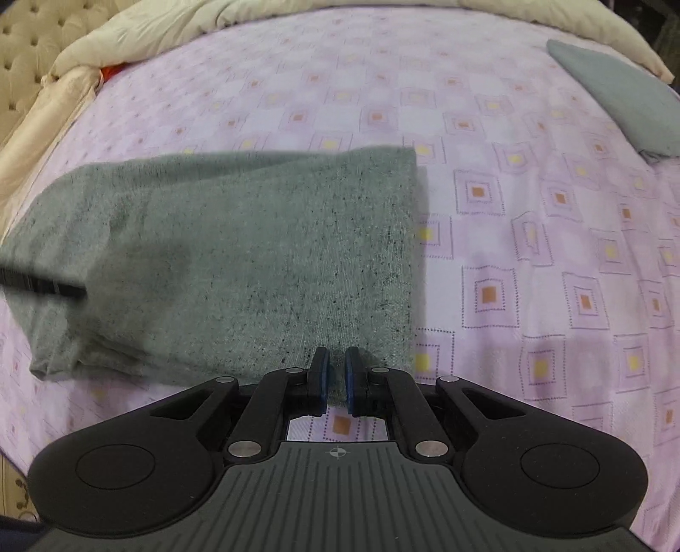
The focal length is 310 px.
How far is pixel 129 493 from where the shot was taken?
0.037 m

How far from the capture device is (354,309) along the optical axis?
14.7 centimetres

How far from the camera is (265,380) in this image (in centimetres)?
8.7

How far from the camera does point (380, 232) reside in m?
0.172

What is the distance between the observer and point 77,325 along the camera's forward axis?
0.175 m

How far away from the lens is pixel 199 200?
0.206 m

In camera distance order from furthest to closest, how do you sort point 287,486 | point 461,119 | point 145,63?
point 145,63
point 461,119
point 287,486

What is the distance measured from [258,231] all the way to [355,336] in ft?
0.304

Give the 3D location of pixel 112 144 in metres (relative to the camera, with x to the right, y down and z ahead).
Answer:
(-0.320, -0.201, 0.334)

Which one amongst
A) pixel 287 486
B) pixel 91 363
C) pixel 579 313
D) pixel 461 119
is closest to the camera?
pixel 287 486

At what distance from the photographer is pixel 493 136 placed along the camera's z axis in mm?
215

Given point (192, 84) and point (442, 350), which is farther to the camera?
point (192, 84)

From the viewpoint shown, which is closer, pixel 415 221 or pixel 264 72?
pixel 415 221

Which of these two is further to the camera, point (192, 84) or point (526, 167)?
point (192, 84)

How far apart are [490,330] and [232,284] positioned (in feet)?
0.485

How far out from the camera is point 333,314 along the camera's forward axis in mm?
146

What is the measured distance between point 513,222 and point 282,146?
0.190m

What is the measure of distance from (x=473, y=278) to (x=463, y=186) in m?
0.071

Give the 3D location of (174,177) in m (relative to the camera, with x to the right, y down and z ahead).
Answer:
(-0.135, -0.091, 0.229)

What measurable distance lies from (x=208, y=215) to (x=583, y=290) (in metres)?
0.251

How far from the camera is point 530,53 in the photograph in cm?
27.6

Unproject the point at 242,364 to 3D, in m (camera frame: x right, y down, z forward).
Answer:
(-0.043, 0.037, 0.139)

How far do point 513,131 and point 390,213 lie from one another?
157 millimetres
